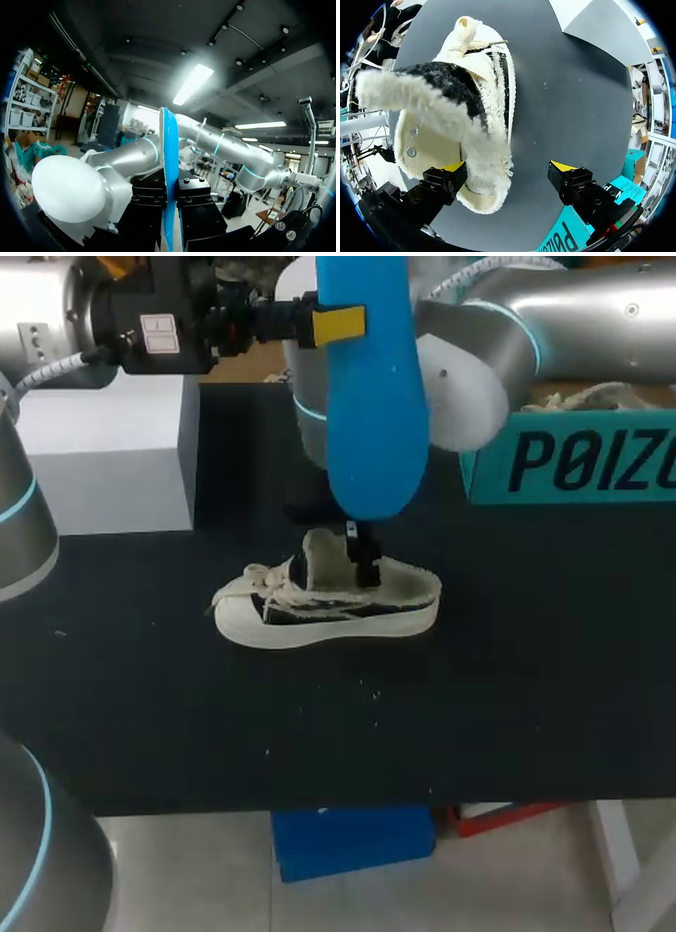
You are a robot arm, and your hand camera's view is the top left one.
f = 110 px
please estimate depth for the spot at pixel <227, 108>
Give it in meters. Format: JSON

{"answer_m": 3.47}

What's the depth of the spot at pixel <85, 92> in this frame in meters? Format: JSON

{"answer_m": 3.20}

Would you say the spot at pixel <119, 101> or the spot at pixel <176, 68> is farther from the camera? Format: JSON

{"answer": "spot at pixel <119, 101>"}

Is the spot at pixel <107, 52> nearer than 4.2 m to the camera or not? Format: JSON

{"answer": true}

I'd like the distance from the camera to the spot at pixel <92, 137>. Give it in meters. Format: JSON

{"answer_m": 3.39}

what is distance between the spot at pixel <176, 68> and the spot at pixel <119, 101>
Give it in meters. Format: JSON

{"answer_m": 3.25}

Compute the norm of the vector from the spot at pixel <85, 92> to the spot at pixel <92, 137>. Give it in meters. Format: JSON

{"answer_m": 1.78}

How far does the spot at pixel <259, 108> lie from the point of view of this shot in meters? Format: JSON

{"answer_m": 2.54}

